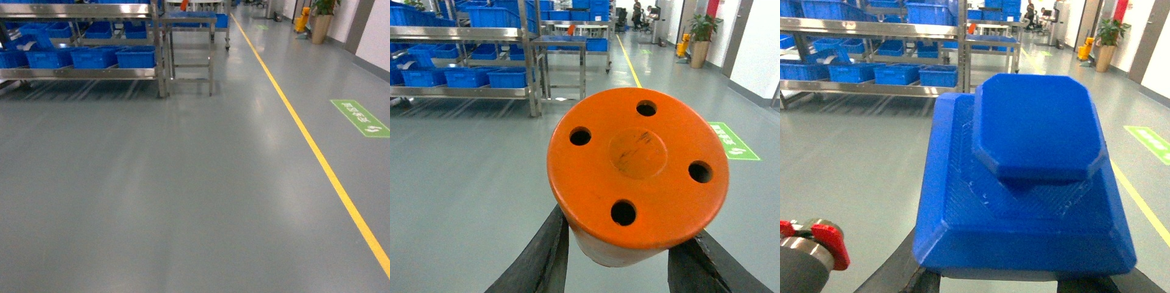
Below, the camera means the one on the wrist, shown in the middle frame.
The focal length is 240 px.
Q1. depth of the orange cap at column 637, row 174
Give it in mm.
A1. 62

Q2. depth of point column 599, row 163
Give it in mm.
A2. 63

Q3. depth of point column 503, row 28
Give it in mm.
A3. 2059

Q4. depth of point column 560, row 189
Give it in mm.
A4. 62

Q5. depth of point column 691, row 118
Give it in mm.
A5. 68

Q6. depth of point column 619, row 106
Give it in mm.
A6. 70

